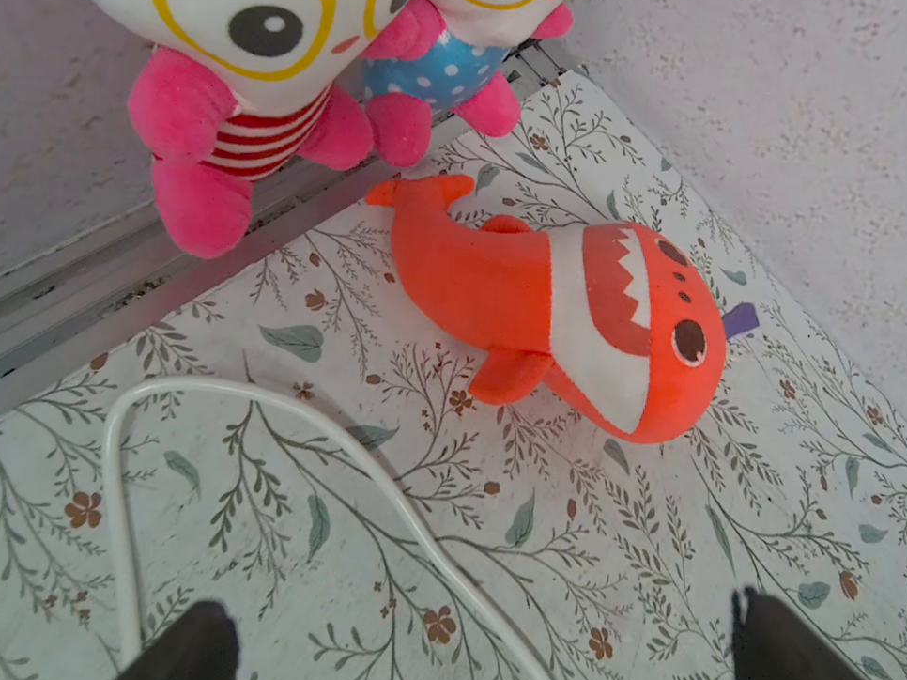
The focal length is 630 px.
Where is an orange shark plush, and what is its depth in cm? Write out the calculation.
Pixel: (591, 316)
Edges: (397, 267), (725, 359)
Apparent size = √((725 - 397)² + (359 - 267)²) = 341 px
Real size ≈ 18.0 cm
Distance from the camera = focal length × real size / apparent size = 630 × 18.0 / 341 = 33.3 cm
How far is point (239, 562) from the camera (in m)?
0.270
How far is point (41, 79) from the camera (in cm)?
25.8
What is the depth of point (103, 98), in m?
0.289
